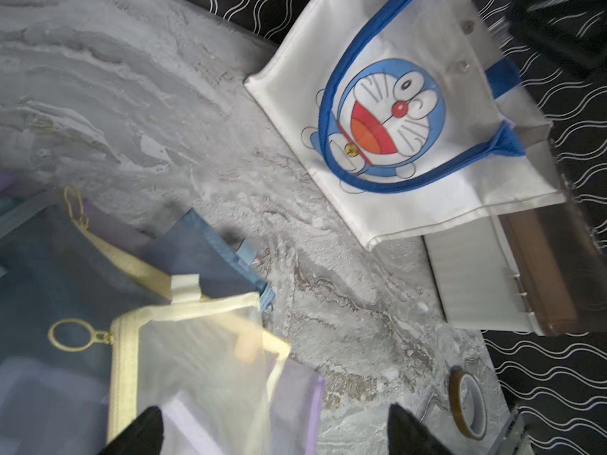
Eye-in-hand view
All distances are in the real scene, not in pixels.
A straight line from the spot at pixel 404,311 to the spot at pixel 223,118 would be 396 millimetres long.
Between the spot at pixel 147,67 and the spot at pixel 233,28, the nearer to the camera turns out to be the spot at pixel 147,67.
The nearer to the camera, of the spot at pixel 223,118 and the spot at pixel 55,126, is the spot at pixel 55,126.
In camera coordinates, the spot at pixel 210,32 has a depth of 281 millimetres.
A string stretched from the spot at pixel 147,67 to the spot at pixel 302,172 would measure 206 millimetres.
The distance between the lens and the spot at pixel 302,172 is 346 millimetres.
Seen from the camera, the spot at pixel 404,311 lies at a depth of 450 millimetres.
